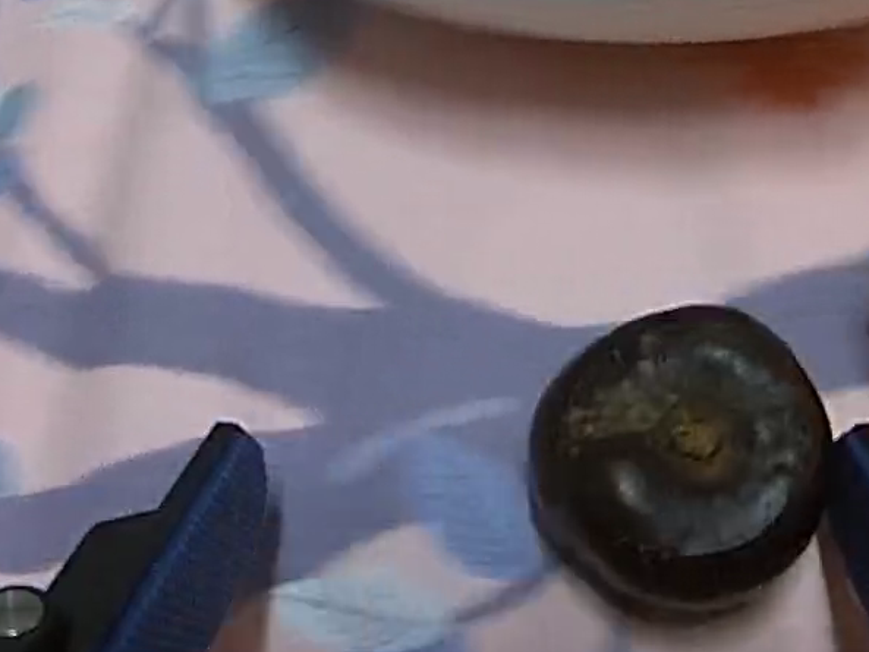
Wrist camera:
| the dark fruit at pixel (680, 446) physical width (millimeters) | 40 |
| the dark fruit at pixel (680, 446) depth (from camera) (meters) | 0.11 |
